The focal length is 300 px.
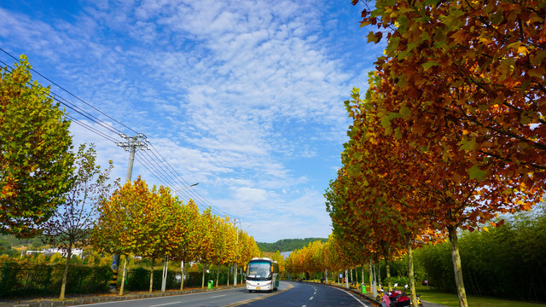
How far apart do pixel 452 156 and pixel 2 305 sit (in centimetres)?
1754

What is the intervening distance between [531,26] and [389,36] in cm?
123

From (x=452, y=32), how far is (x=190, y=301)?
18.7 metres

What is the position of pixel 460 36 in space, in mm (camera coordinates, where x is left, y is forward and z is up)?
(-1586, 2568, 994)

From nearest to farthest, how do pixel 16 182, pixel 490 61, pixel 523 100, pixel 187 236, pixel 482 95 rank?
pixel 490 61 < pixel 482 95 < pixel 523 100 < pixel 16 182 < pixel 187 236

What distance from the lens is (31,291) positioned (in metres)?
17.8

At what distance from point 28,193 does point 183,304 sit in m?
8.92

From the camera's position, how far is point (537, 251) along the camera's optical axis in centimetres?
1886

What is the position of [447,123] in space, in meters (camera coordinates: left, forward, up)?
(-2.17, 3.77, 0.38)

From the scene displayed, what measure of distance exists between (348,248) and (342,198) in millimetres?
14858

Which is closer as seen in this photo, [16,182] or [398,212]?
[398,212]

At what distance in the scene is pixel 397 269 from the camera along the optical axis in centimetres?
5328

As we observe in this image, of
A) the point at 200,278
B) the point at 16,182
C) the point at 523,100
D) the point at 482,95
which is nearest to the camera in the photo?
the point at 482,95

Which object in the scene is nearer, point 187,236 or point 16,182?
point 16,182

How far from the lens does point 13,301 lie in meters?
15.0

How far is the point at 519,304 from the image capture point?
63.7 feet

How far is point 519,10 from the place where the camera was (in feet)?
7.43

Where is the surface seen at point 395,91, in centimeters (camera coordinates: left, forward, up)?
(-179, 443, 90)

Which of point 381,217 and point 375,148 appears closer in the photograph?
point 375,148

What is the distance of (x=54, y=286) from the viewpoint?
63.4ft

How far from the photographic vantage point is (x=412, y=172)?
7992mm

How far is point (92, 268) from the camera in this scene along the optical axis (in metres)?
22.3

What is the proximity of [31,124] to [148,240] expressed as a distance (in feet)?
42.7
